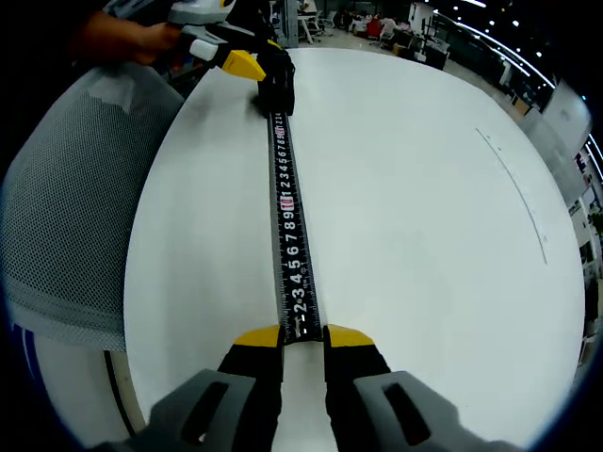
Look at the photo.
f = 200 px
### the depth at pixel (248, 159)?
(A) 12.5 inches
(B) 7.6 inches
B

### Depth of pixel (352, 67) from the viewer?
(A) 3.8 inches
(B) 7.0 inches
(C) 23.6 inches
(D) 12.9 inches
D

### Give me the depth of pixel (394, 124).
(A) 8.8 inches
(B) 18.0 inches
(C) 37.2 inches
A

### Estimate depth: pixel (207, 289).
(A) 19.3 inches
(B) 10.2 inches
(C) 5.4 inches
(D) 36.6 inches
C

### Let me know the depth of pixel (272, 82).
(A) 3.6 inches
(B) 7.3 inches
B

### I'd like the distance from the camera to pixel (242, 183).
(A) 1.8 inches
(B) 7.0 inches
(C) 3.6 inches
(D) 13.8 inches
B

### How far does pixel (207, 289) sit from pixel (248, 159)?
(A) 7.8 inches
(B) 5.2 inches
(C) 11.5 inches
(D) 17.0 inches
B

